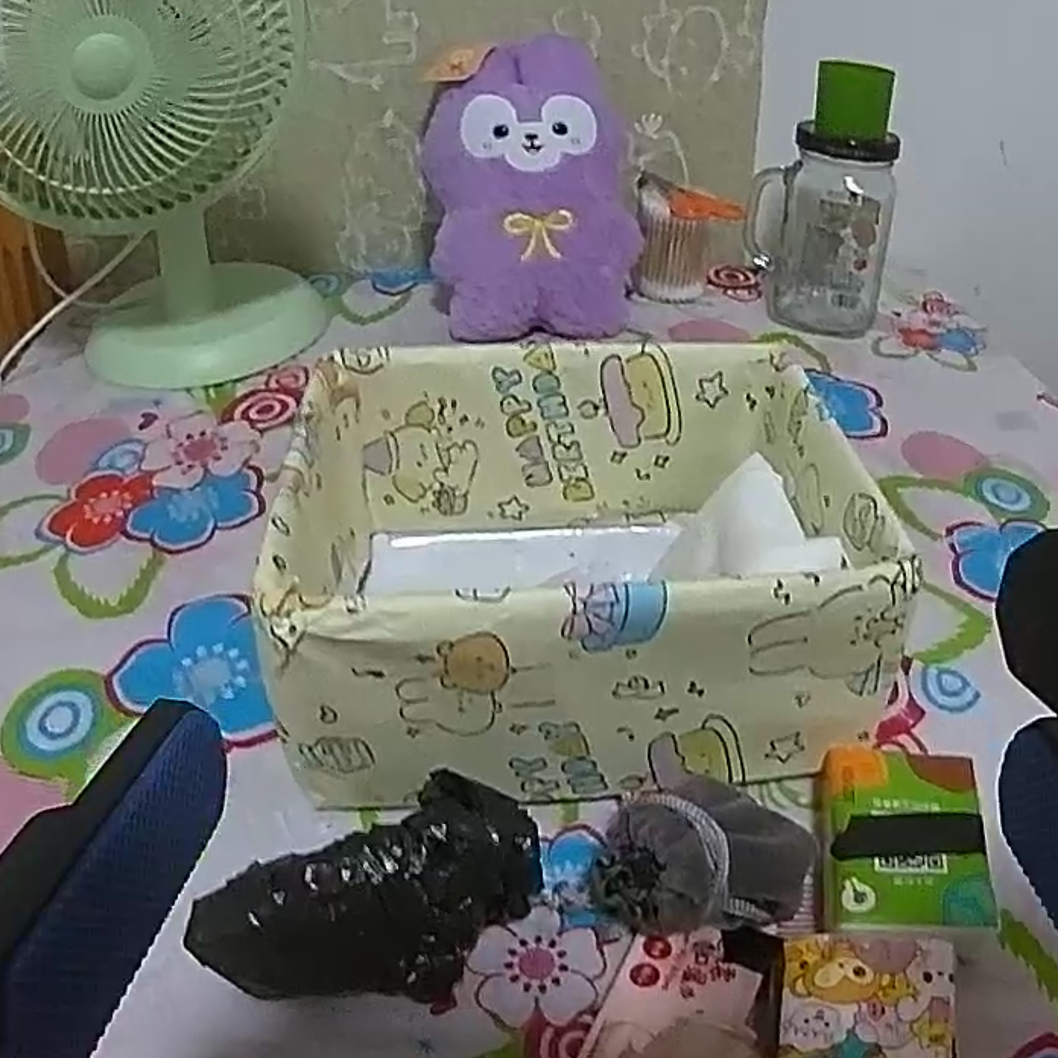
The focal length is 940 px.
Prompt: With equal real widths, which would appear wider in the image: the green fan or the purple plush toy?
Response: the green fan

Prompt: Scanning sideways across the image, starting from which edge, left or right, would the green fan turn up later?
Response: right

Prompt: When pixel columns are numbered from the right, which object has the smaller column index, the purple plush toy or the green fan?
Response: the purple plush toy

